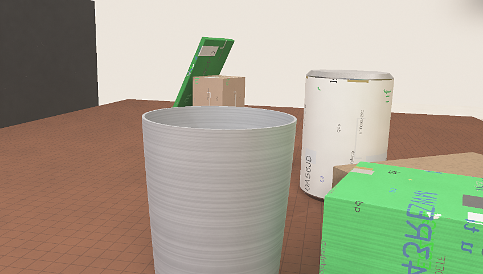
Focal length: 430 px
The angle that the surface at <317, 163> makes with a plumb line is 0 degrees.
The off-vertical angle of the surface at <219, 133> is 2 degrees.
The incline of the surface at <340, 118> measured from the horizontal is 90 degrees.
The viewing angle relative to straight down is 79 degrees.
